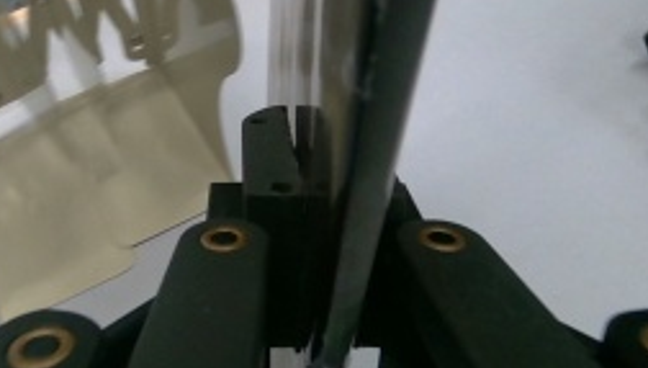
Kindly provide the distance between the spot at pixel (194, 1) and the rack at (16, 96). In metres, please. In the real scene, the spot at pixel (194, 1) and the rack at (16, 96) are separated by 0.166 m, point to point.
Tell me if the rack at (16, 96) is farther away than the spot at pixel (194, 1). Yes
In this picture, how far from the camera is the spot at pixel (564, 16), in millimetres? In camera coordinates, the spot at pixel (564, 16) has a depth of 502 mm.
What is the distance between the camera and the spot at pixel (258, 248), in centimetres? In camera coordinates, the spot at pixel (258, 248) has a depth of 7.7 cm.
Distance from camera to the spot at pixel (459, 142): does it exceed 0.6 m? No
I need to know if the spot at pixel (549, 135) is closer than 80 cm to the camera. Yes
